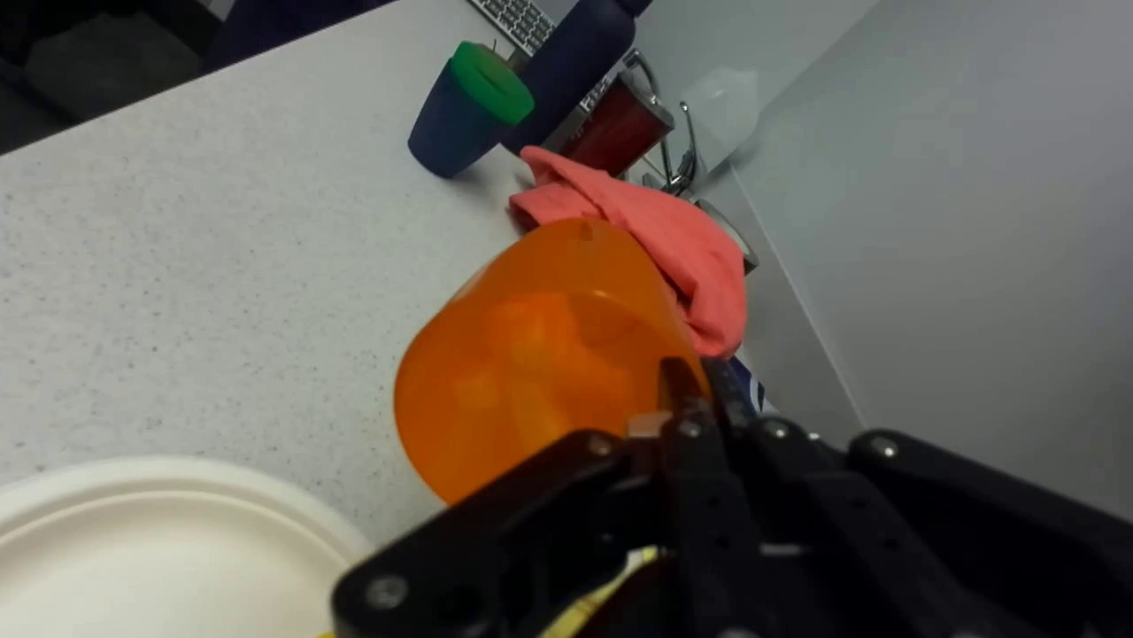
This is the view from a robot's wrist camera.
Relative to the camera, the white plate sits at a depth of 21.6 centimetres.
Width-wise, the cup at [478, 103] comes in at 6.8 centimetres.
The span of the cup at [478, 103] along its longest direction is 11.4 centimetres.
